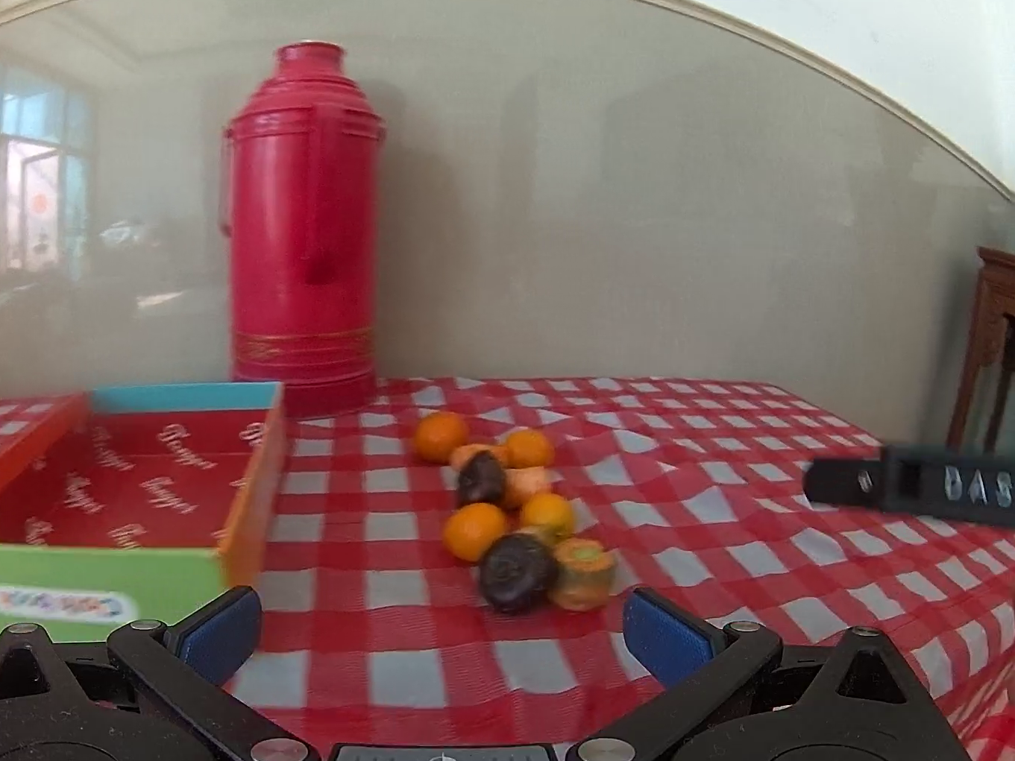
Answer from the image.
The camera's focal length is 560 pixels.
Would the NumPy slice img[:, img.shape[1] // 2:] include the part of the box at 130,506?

no

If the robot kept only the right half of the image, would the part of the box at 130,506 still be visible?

no

